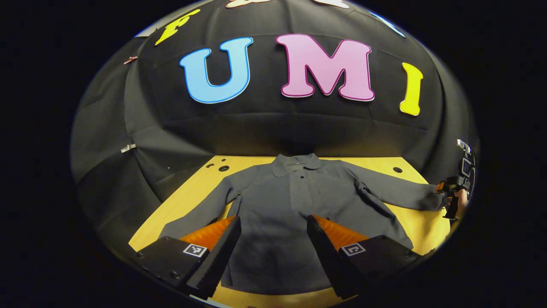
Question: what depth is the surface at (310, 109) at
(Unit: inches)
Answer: Maybe 18.1 inches.

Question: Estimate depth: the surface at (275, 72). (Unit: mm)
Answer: I'd say 386 millimeters.

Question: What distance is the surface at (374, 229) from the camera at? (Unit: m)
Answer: It's about 0.228 meters away.

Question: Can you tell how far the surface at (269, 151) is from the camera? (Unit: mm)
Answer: Around 656 millimeters.

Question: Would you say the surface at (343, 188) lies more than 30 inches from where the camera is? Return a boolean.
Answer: False

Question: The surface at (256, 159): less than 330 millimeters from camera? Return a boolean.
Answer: False

